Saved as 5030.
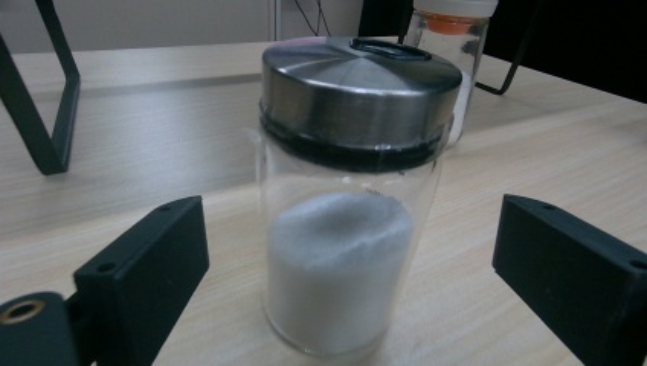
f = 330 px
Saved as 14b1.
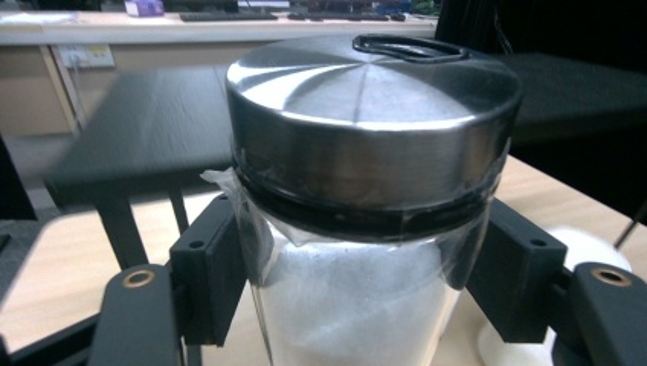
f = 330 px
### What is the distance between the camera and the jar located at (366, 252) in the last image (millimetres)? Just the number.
56

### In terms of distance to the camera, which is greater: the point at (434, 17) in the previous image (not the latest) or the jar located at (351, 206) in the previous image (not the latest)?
point at (434, 17) in the previous image (not the latest)

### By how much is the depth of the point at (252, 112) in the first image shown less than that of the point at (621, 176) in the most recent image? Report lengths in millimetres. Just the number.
718

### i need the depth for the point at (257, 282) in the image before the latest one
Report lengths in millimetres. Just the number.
166

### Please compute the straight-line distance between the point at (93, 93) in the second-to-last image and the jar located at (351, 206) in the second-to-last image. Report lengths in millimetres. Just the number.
365

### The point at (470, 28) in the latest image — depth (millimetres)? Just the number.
1378

